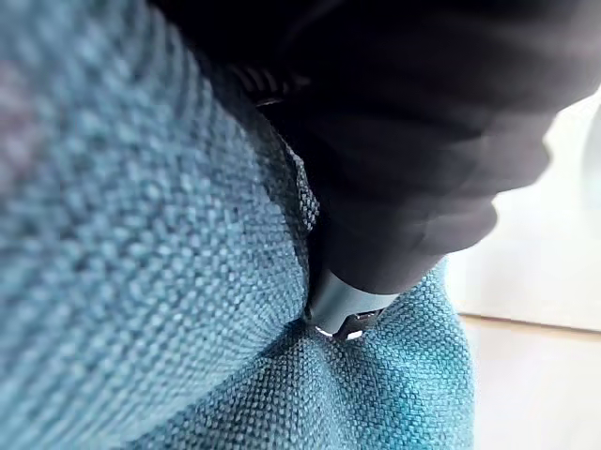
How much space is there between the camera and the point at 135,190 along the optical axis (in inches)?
1.78

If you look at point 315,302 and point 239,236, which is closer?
point 239,236

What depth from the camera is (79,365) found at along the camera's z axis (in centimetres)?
4.4

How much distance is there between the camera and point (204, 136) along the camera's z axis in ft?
0.164

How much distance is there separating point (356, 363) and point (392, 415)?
0.018m

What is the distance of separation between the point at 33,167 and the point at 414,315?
107 mm

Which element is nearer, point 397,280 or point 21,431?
point 21,431

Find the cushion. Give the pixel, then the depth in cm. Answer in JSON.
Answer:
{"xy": [141, 281], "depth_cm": 4.8}

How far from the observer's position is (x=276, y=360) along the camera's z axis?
78mm

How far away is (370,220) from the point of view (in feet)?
0.211

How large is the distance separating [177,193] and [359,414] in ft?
0.278

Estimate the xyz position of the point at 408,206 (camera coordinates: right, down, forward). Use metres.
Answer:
(0.021, -0.006, 0.060)

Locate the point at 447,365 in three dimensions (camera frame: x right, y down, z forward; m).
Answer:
(0.048, 0.046, 0.098)

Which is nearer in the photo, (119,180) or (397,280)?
(119,180)

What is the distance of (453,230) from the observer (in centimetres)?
6.3

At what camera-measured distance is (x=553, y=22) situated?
0.039 meters

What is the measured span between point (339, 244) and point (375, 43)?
0.040 metres

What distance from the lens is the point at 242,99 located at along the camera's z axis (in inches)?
2.29
